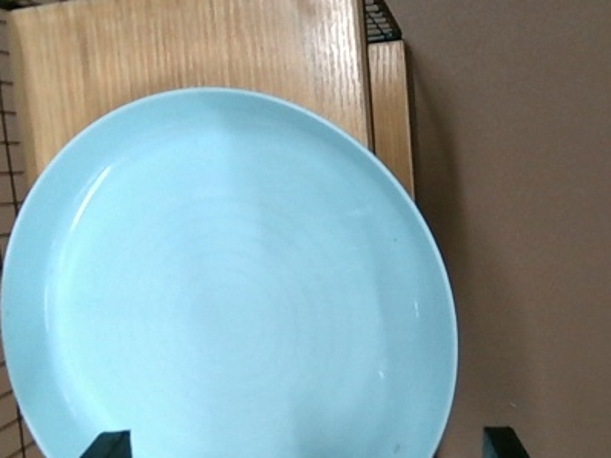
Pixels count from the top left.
The surface at <258, 415> or the surface at <496, 452>, farther from camera? Answer in a sentence. It would be the surface at <258, 415>.
Give the depth of the surface at <319, 43> relative to the camera. I need it in inches. Answer in a sentence. That's 8.6 in.
If you measured from the camera, would the surface at <601, 395> or the surface at <175, 245> be closer? Tell me briefly. Should be the surface at <175, 245>.
Work out how far the surface at <182, 181> is from the camera's viewpoint. I need it in inches. Tell me briefly. About 8.7 in.
What's the camera depth reading for the surface at <233, 16>? I need it in inches. Answer in a sentence. I'd estimate 8.9 in.
What's the length of the vector from the surface at <233, 16> to the surface at <601, 395>? I need it in inches. Answer in a sentence. My estimate is 12.1 in.
